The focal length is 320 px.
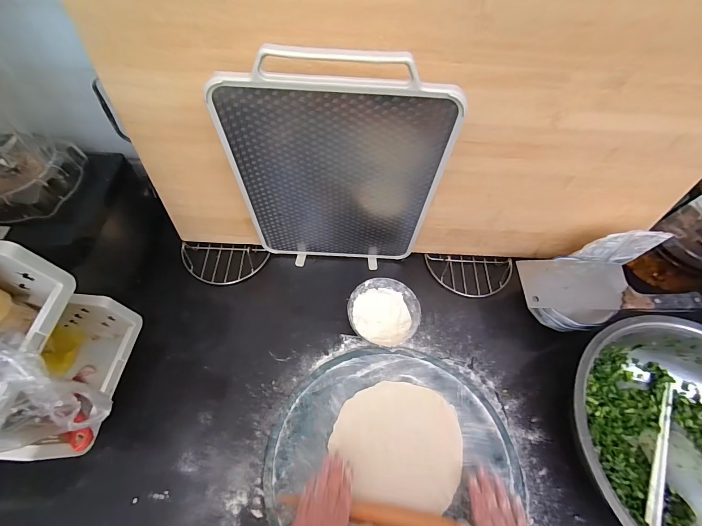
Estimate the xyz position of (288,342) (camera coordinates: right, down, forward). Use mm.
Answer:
(-110, 141, 556)

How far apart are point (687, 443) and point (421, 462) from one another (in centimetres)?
40.1

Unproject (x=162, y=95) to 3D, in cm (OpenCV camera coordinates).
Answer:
(-24.9, -22.3, 41.8)

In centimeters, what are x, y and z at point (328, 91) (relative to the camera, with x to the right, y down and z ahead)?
(-2.4, -18.1, 33.2)

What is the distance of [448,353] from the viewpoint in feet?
1.818

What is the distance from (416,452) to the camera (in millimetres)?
474

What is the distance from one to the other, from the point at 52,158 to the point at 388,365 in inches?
23.57

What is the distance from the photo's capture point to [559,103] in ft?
1.363

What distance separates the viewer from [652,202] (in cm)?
53.2

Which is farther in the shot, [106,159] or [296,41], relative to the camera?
[106,159]

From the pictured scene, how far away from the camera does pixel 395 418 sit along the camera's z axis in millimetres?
495

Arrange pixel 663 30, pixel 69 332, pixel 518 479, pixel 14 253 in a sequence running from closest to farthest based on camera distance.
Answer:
pixel 14 253, pixel 663 30, pixel 518 479, pixel 69 332

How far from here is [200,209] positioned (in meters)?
0.569

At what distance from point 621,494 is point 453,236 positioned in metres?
0.430

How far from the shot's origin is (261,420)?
0.491m

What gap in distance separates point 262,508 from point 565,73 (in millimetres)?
698

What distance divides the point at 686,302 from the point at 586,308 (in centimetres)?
15.2

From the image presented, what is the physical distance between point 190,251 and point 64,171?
220 mm

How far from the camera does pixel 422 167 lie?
420 millimetres

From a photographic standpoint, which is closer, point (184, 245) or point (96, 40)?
point (96, 40)

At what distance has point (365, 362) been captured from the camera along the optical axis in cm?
53.0

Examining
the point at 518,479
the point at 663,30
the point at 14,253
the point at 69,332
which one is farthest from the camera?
the point at 69,332

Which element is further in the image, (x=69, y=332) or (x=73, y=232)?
(x=69, y=332)
